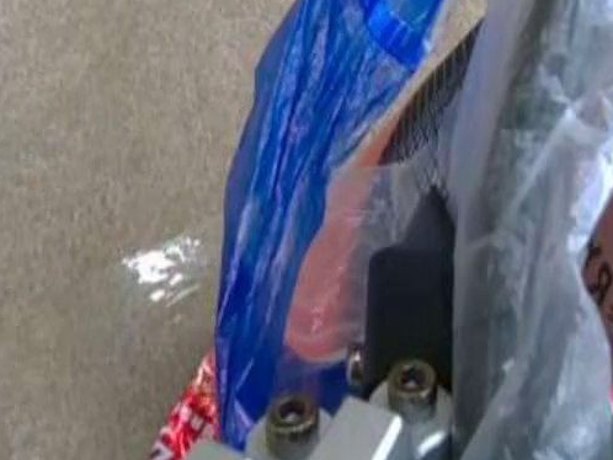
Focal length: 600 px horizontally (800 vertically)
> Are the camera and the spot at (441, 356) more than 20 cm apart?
nope
